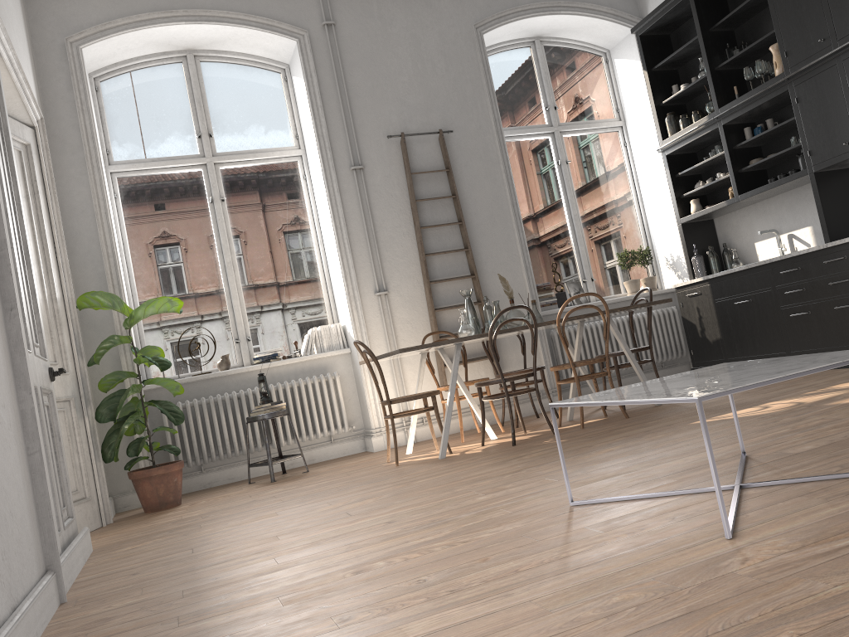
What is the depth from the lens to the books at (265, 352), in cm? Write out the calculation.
Edges: (253, 354), (281, 350)
True span across the line of sight: about 24.9 cm
Apparent span = sqrt((281 - 253)^2 + (354 - 350)^2) = 28 px
Focal length: about 740 px
Depth = focal length * true span / apparent span = 740 * 24.9 / 28 = 658.1 cm
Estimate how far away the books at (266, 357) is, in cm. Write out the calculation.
Edges: (253, 360), (279, 356)
True span across the line of sight: about 23.7 cm
Apparent span = sqrt((279 - 253)^2 + (360 - 356)^2) = 26 px
Depth = focal length * true span / apparent span = 740 * 23.7 / 26 = 674.5 cm
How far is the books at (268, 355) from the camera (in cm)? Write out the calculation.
Edges: (254, 357), (279, 354)
True span across the line of sight: about 22.3 cm
Apparent span = sqrt((279 - 254)^2 + (357 - 354)^2) = 25 px
Depth = focal length * true span / apparent span = 740 * 22.3 / 25 = 660.1 cm
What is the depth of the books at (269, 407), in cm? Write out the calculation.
Edges: (251, 411), (286, 405)
True span across the line of sight: about 28.5 cm
Apparent span = sqrt((286 - 251)^2 + (411 - 405)^2) = 36 px
Depth = focal length * true span / apparent span = 740 * 28.5 / 36 = 585.8 cm
